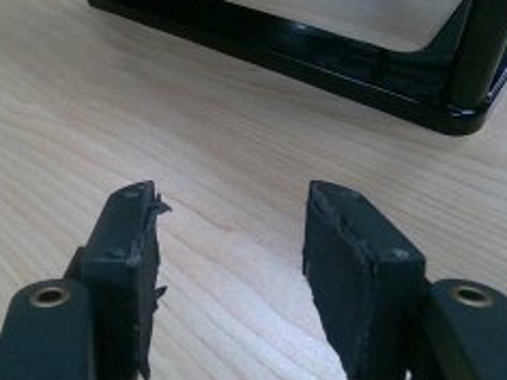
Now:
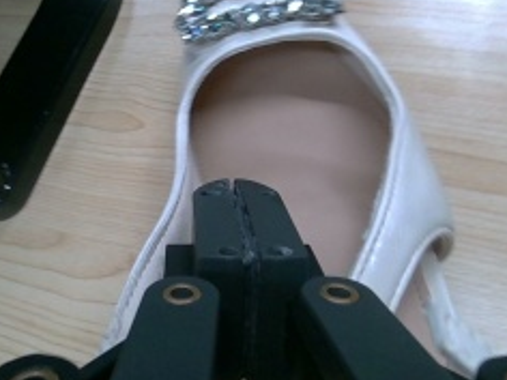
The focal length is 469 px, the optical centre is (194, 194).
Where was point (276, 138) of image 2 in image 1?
out of view
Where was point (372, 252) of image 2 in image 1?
out of view
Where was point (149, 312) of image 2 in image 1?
on the gripper
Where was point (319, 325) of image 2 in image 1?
on the gripper
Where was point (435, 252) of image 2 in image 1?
out of view
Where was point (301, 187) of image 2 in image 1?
out of view
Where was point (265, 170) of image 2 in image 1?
out of view
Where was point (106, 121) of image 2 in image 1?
out of view
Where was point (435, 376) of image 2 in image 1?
on the gripper
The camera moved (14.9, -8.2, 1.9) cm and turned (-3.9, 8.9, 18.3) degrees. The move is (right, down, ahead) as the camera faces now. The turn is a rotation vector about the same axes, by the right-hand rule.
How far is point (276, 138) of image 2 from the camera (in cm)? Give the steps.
Match in image 1: out of view, so can't triangulate
Estimated depth ~ 17.9 cm
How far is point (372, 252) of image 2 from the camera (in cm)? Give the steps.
Match in image 1: out of view, so can't triangulate
Estimated depth ~ 13.3 cm
